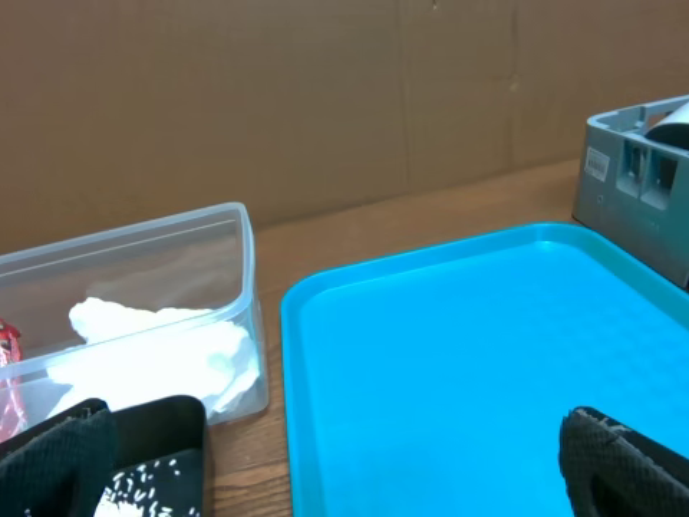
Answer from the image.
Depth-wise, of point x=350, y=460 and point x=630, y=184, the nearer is point x=350, y=460.
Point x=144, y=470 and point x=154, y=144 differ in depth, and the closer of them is point x=144, y=470.
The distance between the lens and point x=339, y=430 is 0.305 m.
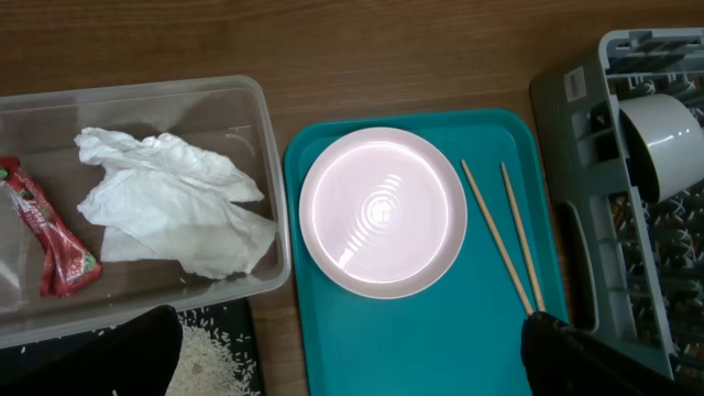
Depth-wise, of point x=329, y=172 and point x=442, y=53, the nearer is point x=329, y=172.
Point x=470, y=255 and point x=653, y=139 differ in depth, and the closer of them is point x=653, y=139.
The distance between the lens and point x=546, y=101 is 0.443 m.
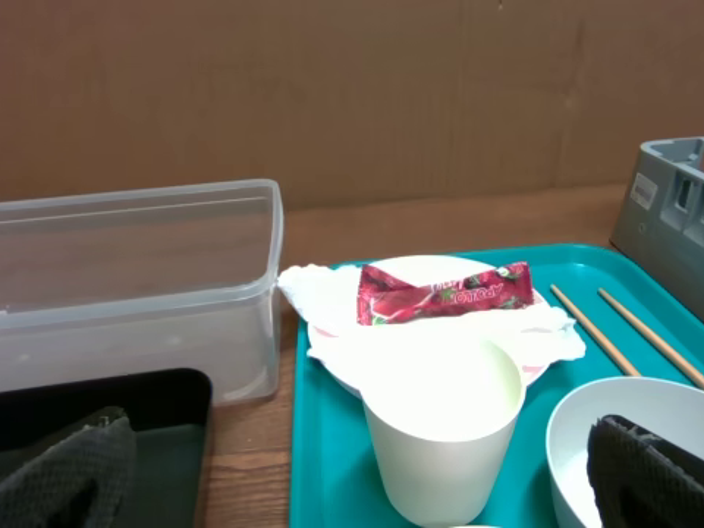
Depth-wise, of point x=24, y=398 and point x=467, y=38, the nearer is point x=24, y=398.
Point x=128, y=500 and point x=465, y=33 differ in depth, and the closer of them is point x=128, y=500.
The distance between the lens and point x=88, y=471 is 0.081 m.
